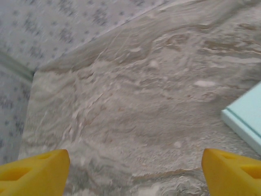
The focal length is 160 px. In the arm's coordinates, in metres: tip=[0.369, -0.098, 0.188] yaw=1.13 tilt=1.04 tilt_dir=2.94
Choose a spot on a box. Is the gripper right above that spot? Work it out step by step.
Box: at (244, 126)
Spot straight below the gripper: (179, 180)
Error right in the image ≈ 0.091 m
Error up in the image ≈ 0.052 m
Image right, in the arm's axes = (cos(yaw), sin(yaw)) = (cos(1.13), sin(1.13)) = (0.427, 0.904)
Image up, in the arm's axes = (-sin(yaw), cos(yaw)) = (-0.904, 0.427)
Move = error right × image right + error up × image up = 0.091 × (0.427, 0.904) + 0.052 × (-0.904, 0.427) = (-0.008, 0.104) m
Target = tip + move = (0.369, -0.098) + (-0.008, 0.104) = (0.361, 0.006) m
Distance to move = √((-0.008)² + 0.104²) = 0.104 m
Lined up (within 0.02 m)? 0.104 ≥ 0.02, so no
